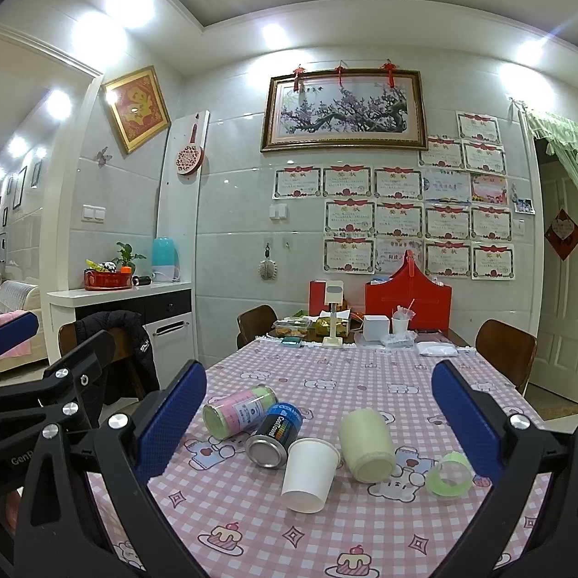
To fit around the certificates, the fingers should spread 25.6 centimetres.
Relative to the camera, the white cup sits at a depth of 28.6 centimetres.
